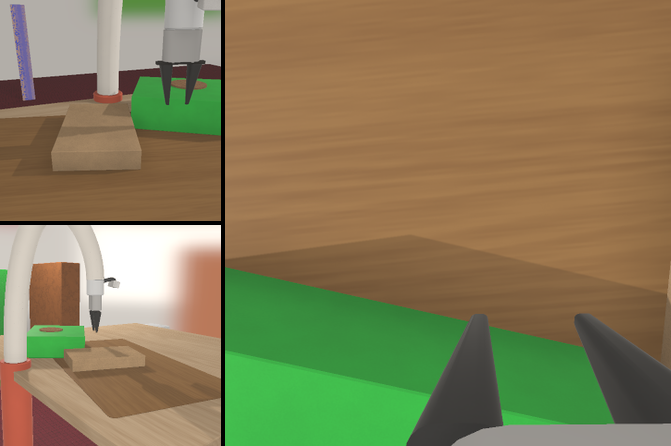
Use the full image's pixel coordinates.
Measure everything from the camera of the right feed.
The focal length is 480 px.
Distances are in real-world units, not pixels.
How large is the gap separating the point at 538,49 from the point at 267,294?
0.172m

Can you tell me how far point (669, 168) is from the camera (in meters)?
0.231

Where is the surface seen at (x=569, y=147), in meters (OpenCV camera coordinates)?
(0.059, -0.037, 0.231)

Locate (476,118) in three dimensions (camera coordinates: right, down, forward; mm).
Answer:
(14, -50, 230)

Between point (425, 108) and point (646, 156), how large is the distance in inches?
4.32

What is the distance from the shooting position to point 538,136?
23.1 cm

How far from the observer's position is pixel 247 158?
239 millimetres

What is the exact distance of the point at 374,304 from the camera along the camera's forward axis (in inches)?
9.74

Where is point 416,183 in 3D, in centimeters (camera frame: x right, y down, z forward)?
(-1.5, -1.9, 23.9)

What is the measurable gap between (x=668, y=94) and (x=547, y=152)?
2.48 inches

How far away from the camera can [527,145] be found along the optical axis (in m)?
0.232

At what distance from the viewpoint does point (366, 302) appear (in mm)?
248

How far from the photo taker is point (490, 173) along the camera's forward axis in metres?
0.236

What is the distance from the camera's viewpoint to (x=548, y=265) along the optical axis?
245 millimetres

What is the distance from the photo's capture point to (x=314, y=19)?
223 millimetres
